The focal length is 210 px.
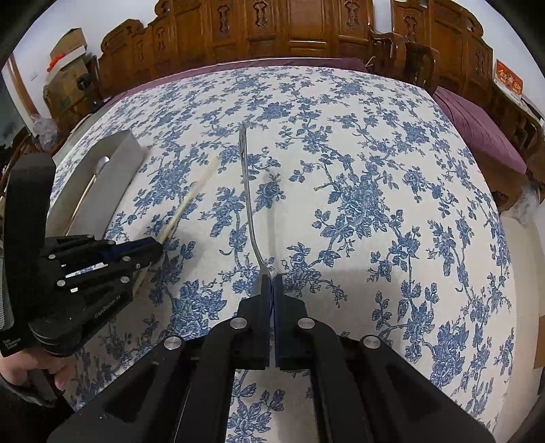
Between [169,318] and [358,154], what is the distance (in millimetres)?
269

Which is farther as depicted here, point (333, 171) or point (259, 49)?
point (259, 49)

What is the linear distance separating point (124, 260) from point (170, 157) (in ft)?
0.621

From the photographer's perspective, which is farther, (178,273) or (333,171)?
(333,171)

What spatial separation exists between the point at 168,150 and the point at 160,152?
0.017 meters

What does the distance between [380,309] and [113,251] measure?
227 millimetres

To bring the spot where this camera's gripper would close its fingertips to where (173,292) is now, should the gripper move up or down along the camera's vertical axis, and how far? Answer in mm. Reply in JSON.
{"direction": "down", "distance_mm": 20}

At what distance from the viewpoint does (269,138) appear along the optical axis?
0.858ft

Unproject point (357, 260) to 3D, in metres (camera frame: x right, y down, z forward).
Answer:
(0.073, 0.026, 0.167)

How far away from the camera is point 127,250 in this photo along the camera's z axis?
0.485ft

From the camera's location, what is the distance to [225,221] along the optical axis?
201 millimetres

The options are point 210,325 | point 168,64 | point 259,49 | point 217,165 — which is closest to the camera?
point 210,325

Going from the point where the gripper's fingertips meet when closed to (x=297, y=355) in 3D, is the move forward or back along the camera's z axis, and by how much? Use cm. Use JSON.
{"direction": "back", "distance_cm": 6.1}

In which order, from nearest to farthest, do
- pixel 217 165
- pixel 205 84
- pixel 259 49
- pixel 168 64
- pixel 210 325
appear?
1. pixel 210 325
2. pixel 217 165
3. pixel 205 84
4. pixel 259 49
5. pixel 168 64

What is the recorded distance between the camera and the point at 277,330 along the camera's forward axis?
80 millimetres

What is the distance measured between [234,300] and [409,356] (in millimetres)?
154

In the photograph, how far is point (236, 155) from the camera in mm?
250

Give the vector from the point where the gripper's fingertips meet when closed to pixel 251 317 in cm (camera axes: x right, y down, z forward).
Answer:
(-1.0, 0.2, -4.3)

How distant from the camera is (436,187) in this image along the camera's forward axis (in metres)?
0.195

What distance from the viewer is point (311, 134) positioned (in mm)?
258

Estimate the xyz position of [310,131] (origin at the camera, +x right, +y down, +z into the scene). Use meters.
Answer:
(0.053, -0.136, 0.262)

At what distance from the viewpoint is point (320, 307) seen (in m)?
0.151

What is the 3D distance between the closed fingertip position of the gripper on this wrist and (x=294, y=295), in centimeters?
3.8

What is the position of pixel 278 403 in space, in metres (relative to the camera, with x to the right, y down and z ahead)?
(0.005, 0.128, 0.116)

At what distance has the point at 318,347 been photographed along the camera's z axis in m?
0.066

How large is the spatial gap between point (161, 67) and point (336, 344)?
5.461 feet
